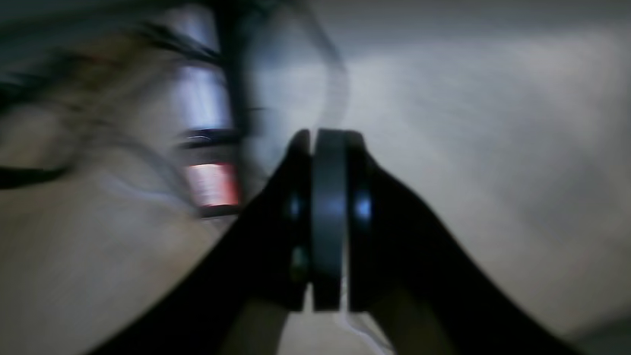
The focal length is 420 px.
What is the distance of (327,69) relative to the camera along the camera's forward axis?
20.7 cm

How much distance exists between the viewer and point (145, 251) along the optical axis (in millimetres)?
250

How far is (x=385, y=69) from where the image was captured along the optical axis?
207 mm

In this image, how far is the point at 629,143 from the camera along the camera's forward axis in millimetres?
223

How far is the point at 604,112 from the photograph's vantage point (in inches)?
8.53

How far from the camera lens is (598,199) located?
0.235 meters

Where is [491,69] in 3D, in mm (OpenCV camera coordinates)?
(89, -54, 208)

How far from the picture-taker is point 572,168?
22.7cm

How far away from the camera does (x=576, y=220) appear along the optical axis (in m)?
0.239

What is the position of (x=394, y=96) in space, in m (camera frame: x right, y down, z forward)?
(0.041, -0.041, 0.212)

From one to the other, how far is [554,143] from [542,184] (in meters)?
0.024

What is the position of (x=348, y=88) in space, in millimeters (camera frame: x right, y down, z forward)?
(17, -44, 211)

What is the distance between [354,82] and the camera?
0.210m

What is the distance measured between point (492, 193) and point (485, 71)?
0.068m
